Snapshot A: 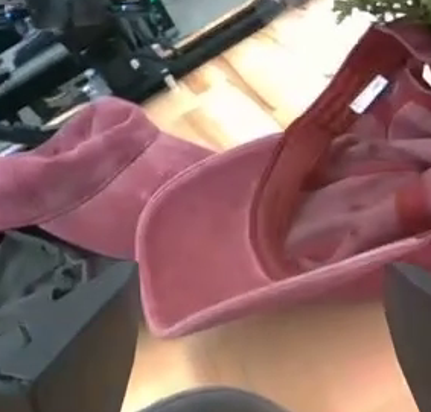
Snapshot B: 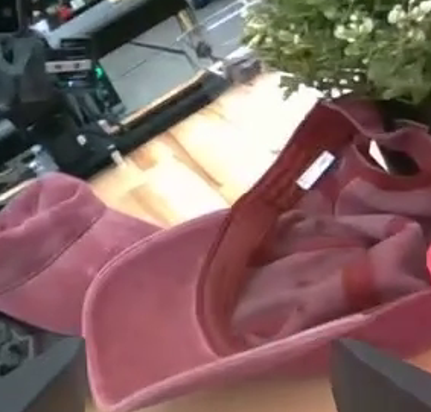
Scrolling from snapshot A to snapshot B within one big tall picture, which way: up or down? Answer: up
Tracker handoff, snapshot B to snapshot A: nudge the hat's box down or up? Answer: up
